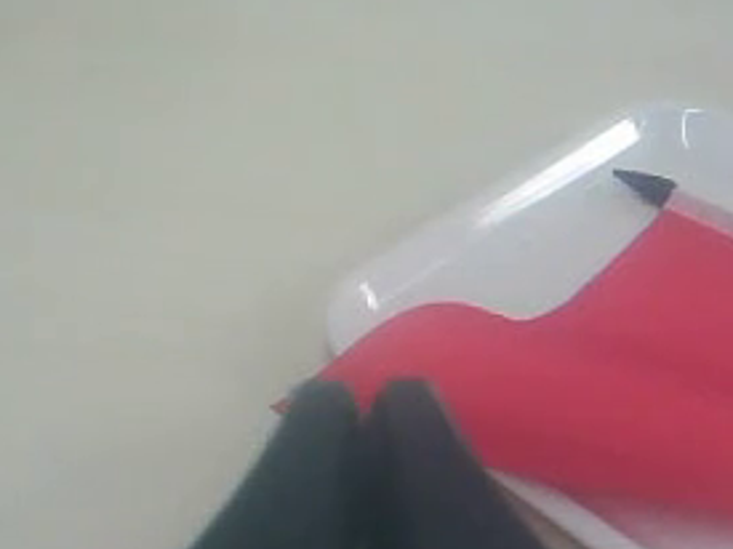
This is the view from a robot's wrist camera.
**Range to the spot at pixel x=542, y=283?**
0.417 m

**From where this photo was taken, how far away is the spot at pixel x=267, y=107?**
0.499 m

**I'd like the distance from the camera to the spot at pixel x=366, y=542.**
0.093 m

**Looking at this photo, what's the depth of the spot at pixel x=651, y=337?**
0.388 m

**When you look at this picture and think about how far things are from the camera, which would you say is nearer, the spot at pixel x=611, y=433 or the spot at pixel x=30, y=118?**
the spot at pixel x=611, y=433

